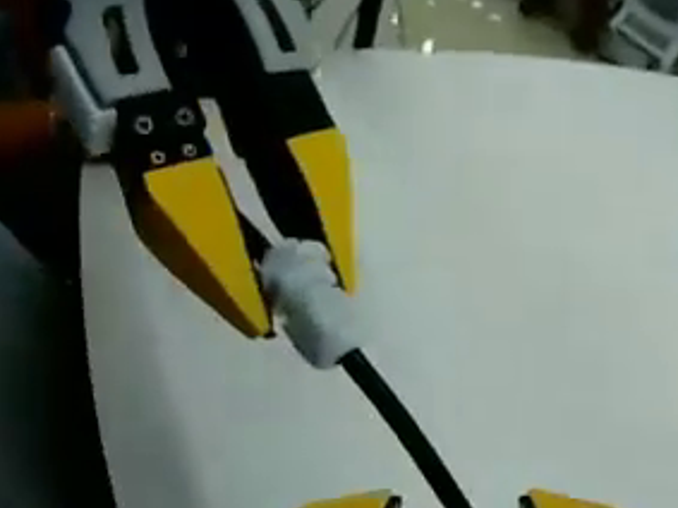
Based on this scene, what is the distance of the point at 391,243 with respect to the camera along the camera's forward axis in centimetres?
40.0

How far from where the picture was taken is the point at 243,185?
1.370 feet

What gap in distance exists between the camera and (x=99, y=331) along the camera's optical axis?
303mm

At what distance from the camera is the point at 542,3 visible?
10.778 ft

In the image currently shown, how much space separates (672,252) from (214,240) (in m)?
0.499

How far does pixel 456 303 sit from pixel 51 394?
291 mm

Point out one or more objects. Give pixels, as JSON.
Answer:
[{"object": "cable", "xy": [430, 458]}]

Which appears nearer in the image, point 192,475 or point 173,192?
point 173,192

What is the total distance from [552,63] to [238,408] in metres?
0.777

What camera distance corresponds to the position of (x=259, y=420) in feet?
0.920

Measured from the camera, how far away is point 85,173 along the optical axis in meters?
0.400

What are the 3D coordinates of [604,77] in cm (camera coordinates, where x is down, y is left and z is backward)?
(-32.9, -47.5, -79.4)

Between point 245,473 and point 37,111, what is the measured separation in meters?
0.361

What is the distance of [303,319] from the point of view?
0.422ft

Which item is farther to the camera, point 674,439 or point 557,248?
point 557,248

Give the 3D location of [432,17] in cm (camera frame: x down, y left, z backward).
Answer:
(-150.9, -54.6, -294.5)

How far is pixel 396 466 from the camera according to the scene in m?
0.271

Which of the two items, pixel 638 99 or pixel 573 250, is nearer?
pixel 573 250
